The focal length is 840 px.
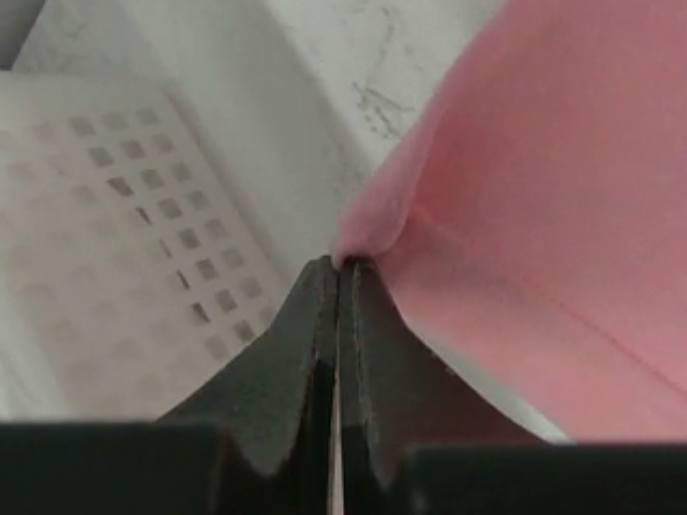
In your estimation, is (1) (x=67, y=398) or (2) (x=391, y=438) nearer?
(2) (x=391, y=438)

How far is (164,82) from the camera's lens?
28.3 centimetres

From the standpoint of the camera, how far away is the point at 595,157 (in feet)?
0.610

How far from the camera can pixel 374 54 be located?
221 millimetres

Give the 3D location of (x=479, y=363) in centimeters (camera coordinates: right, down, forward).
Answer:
(3.5, 2.7, 21.8)

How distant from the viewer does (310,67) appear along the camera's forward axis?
0.781 ft

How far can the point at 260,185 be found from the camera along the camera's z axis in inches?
10.62

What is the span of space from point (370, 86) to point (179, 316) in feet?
0.265

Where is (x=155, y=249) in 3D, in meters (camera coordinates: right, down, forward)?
(-0.052, -0.002, 0.234)

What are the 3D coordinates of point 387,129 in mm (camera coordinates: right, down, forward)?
(12, -35, 228)

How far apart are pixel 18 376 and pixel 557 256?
0.406ft

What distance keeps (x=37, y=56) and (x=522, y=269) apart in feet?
0.729

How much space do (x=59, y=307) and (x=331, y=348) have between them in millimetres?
114

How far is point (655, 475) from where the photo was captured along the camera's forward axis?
0.034 meters

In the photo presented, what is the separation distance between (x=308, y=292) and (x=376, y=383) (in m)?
0.035

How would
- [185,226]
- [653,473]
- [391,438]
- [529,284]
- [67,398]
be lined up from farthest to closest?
[185,226] → [529,284] → [67,398] → [391,438] → [653,473]

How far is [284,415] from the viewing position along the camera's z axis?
81 millimetres

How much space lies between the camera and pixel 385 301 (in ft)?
0.398

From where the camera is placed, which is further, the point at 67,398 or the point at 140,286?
the point at 140,286

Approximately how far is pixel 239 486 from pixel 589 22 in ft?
0.519

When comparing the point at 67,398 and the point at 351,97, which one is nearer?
the point at 67,398

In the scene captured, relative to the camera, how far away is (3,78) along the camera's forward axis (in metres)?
0.227

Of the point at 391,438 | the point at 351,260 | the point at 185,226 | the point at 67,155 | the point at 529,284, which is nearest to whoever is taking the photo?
the point at 391,438
